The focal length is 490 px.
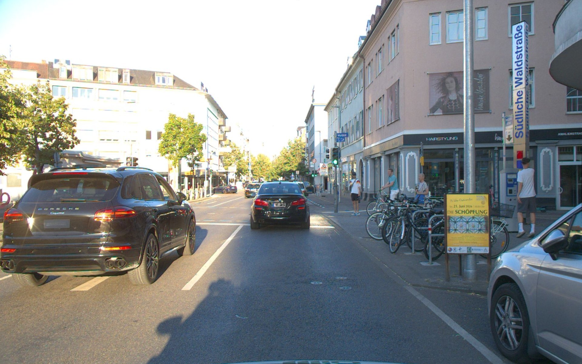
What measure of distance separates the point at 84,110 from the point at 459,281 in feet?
258

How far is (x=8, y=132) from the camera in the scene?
2038cm

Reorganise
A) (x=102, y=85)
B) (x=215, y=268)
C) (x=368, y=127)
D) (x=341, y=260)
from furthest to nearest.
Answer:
(x=102, y=85)
(x=368, y=127)
(x=341, y=260)
(x=215, y=268)

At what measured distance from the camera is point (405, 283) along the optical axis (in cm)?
741

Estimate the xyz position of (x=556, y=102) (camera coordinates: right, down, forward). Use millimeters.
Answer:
(12666, -3537, 23821)

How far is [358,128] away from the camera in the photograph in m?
41.4

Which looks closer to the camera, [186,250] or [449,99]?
[186,250]

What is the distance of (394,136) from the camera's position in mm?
28175

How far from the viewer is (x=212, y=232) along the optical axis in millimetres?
14637

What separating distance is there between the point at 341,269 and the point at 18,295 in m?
4.92

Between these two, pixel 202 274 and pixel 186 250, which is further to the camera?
pixel 186 250

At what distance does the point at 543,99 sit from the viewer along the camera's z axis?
24005 millimetres

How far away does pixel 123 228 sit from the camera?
20.5 feet

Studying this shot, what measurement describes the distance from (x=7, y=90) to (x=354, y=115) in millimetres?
29891

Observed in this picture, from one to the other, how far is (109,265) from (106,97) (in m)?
78.3

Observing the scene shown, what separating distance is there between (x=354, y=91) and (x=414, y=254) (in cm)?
3515

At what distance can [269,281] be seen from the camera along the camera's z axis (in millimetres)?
7460

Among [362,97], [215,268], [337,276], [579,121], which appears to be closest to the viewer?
[337,276]

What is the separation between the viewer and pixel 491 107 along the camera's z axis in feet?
81.3

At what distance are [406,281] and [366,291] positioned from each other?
1063mm

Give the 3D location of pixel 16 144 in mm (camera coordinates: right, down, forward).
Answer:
(-11945, -1405, 20911)

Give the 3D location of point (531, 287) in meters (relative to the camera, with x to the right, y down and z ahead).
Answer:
(1.93, 0.85, 4.01)

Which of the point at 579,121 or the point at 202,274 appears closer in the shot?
the point at 202,274
